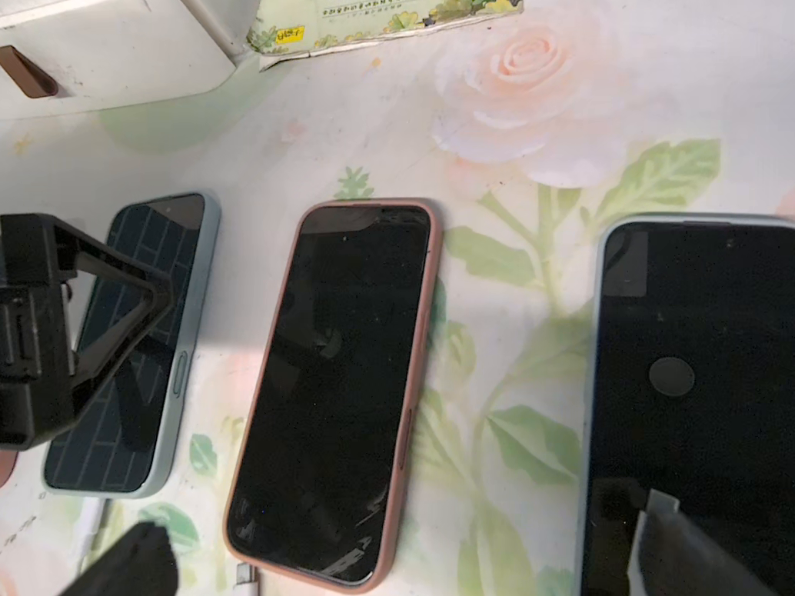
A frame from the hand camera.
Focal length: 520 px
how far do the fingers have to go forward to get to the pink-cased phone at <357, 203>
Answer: 17.2 cm
